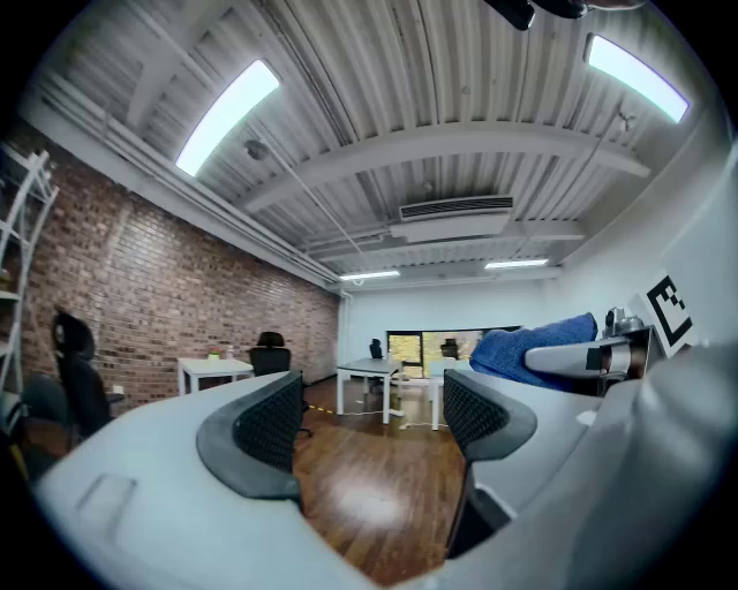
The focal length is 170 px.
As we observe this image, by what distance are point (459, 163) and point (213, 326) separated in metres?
3.420

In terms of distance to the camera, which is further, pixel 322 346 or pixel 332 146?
pixel 322 346

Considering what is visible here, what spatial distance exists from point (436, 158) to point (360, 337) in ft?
12.389

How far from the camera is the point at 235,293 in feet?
6.880

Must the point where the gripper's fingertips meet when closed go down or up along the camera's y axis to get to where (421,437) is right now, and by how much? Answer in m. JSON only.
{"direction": "down", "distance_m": 1.441}

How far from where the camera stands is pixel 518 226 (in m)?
2.095

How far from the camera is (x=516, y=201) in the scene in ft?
5.697

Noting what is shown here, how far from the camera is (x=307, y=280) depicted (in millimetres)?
3473

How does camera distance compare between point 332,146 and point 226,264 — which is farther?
point 226,264

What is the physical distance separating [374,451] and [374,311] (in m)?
3.095

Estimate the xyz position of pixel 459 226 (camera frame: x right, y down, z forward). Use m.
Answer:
(1.108, -0.793, 1.973)

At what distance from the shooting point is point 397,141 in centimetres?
111.9

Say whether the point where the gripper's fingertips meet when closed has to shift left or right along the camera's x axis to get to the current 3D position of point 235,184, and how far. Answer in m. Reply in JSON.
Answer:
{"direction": "left", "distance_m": 1.624}

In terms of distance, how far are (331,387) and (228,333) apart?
2.008 m

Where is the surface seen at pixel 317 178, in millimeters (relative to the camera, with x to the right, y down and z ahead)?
(-495, -1041, 1422)

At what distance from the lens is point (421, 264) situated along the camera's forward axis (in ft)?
12.085

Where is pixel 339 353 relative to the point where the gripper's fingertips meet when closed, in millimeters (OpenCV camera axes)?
(-783, 1527, 4023)

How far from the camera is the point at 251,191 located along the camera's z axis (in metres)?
1.657

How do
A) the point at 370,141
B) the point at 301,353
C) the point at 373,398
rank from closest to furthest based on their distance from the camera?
the point at 370,141 → the point at 373,398 → the point at 301,353

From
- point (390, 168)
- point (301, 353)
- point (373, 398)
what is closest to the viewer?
point (390, 168)

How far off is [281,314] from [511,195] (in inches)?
151.85

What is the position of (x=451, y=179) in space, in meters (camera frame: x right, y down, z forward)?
(0.891, -1.226, 1.639)

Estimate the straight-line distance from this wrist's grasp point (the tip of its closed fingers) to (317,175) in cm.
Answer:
176.1

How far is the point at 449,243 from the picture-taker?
8.220 feet

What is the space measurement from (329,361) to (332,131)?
4.167 meters

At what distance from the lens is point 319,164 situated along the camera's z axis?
131.7 centimetres
